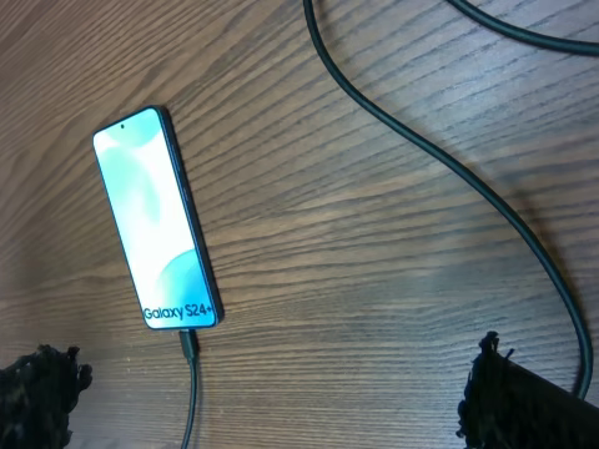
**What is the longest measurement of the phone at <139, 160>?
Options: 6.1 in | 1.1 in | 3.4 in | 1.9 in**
6.1 in

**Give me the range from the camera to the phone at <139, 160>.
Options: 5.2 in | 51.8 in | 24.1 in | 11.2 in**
11.2 in

